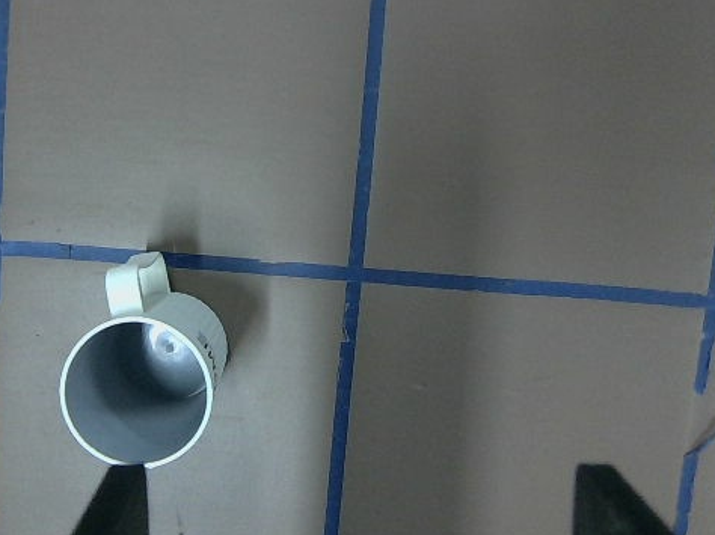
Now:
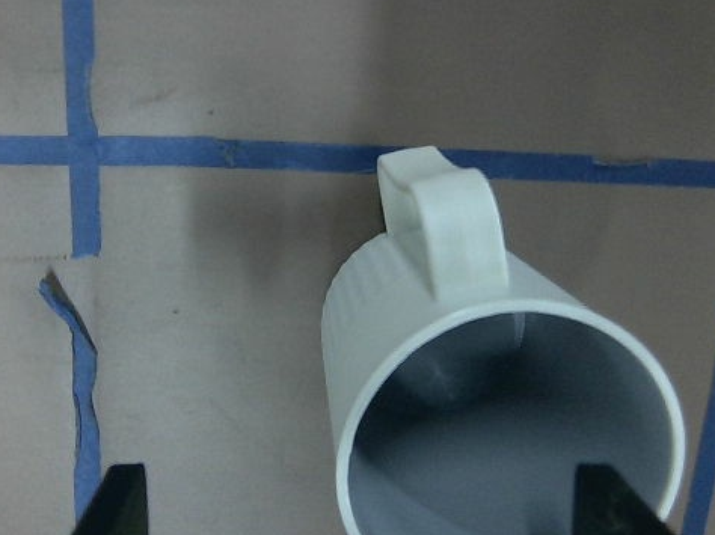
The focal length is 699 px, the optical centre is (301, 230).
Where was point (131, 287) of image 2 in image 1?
[15, 320]
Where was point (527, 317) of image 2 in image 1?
[222, 345]
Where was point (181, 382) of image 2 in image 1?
[39, 375]
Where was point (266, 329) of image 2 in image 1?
hidden
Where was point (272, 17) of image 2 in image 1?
[91, 184]
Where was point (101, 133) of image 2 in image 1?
[3, 239]
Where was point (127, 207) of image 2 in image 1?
[14, 277]
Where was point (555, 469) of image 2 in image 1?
[201, 414]
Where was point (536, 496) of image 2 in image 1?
[187, 426]
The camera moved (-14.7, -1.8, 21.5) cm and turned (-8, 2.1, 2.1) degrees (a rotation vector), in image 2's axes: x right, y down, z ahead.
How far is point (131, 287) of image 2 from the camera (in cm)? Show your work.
Match in image 1: (15, 320)
Lens distortion: small
Without the rotation = (15, 320) rotated by (8, -2.1, -2.1) degrees = (-11, 233)
Parallax in x = -11 - 131 = -142 px
Pixels from centre = -11 - 301 = -312 px
Depth = (focal length * move right - pixels from centre * move ahead) / parallax = (699 * (-14.7) - (-312) * 21.5) / (-142) = (-10275.3 - (-6708)) / (-142) = -3567.3 / (-142) = 25.1 cm
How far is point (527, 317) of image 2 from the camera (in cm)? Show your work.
Match in image 1: (222, 345)
Lens distortion: small
Without the rotation = (222, 345) rotated by (8, -2.1, -2.1) degrees = (200, 250)
Parallax in x = 200 - 527 = -327 px
Pixels from centre = 200 - 301 = -101 px
Depth = (focal length * move right - pixels from centre * move ahead) / parallax = (699 * (-14.7) - (-101) * 21.5) / (-327) = (-10275.3 - (-2171.5)) / (-327) = -8103.8 / (-327) = 24.8 cm
